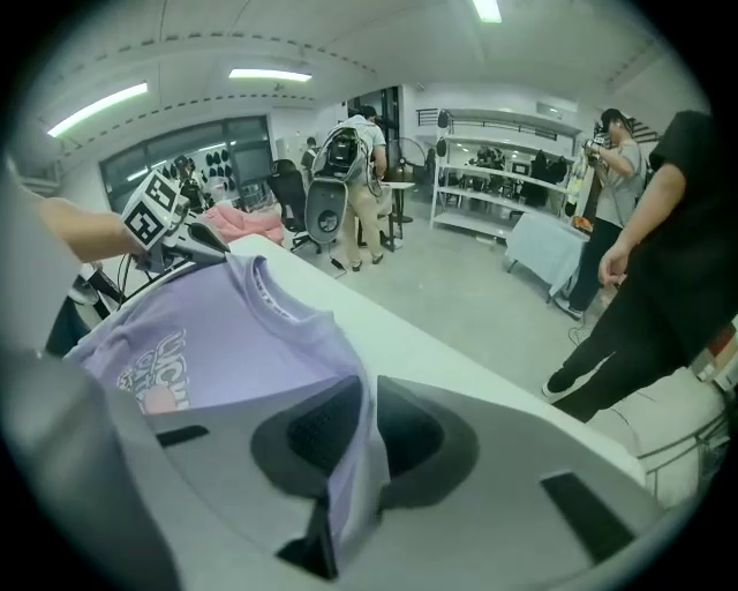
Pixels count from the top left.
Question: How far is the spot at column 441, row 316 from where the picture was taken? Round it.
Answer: The camera is 125cm from the spot at column 441, row 316.

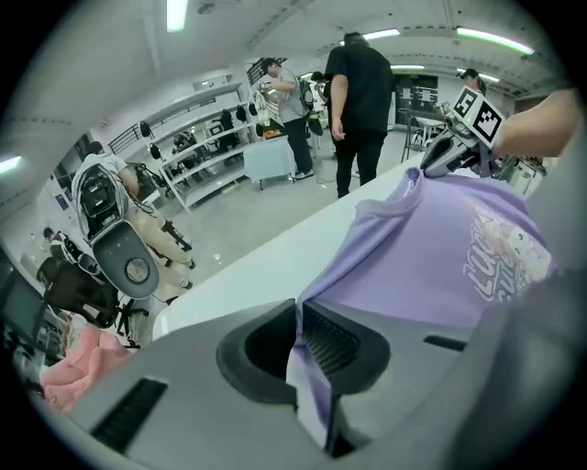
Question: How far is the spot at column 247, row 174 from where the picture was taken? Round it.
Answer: The camera is 191cm from the spot at column 247, row 174.

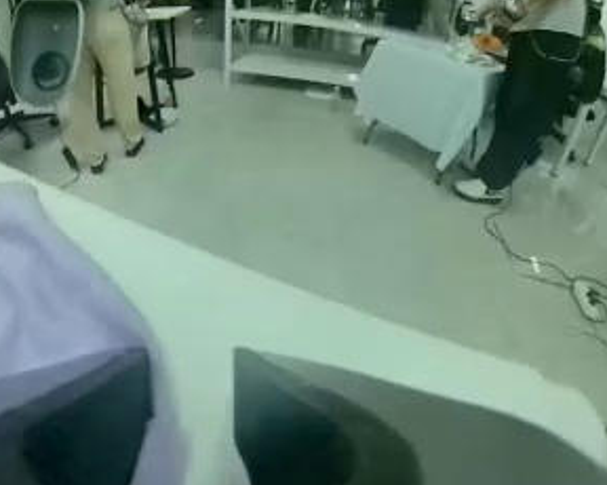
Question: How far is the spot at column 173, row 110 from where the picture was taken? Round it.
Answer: The camera is 200cm from the spot at column 173, row 110.

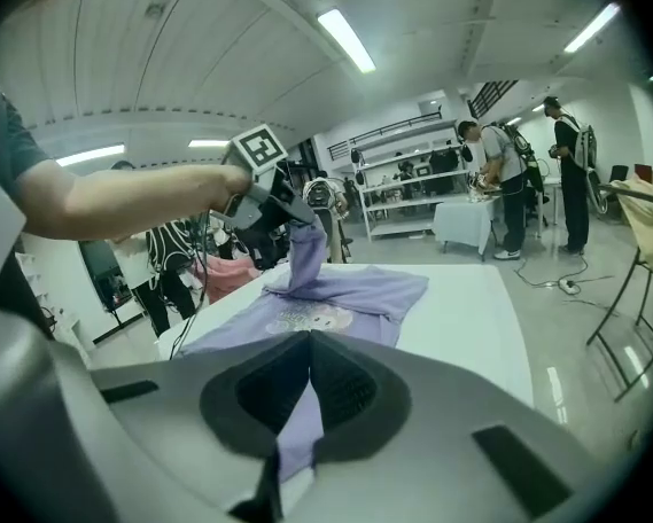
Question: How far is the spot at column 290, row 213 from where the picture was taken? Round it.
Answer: The camera is 29cm from the spot at column 290, row 213.

